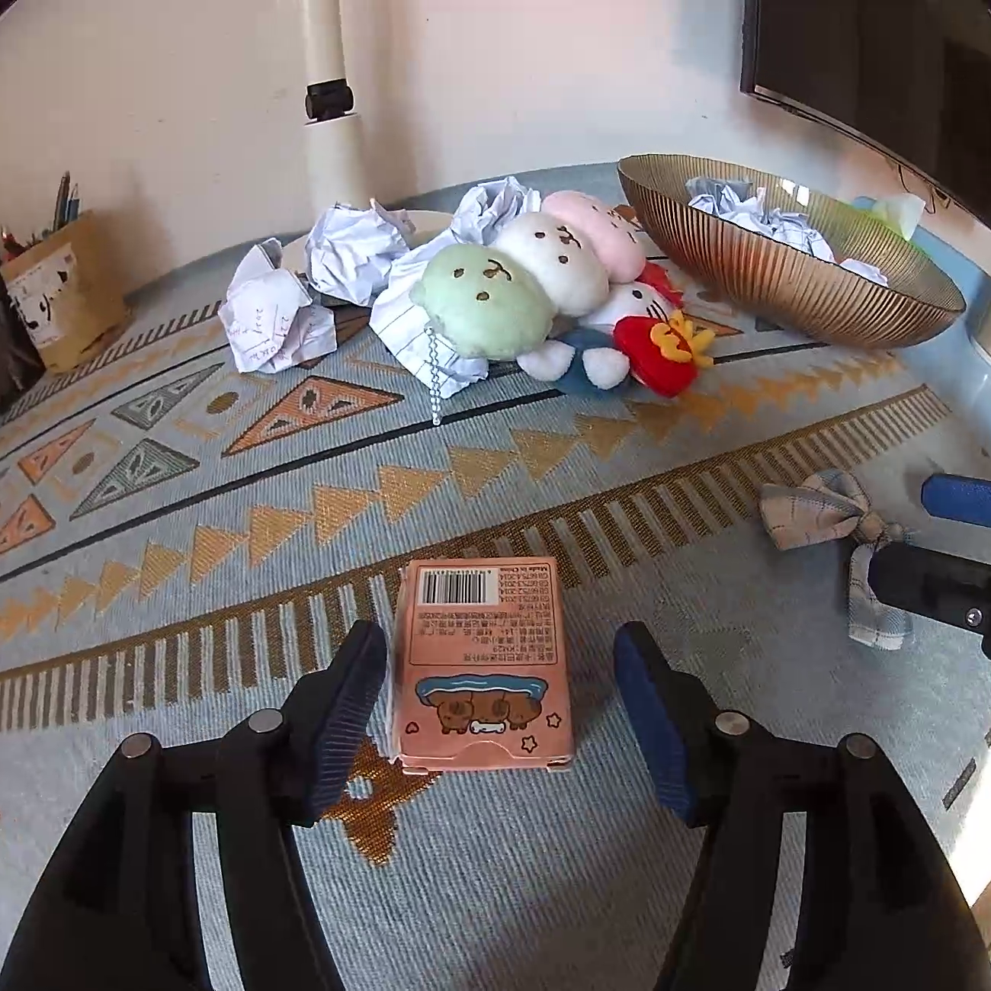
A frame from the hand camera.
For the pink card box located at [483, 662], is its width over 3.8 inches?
nope

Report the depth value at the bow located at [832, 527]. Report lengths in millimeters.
around 137 millimeters

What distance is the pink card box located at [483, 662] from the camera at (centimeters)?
around 11 centimeters

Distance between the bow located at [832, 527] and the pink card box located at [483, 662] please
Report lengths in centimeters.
around 13 centimeters

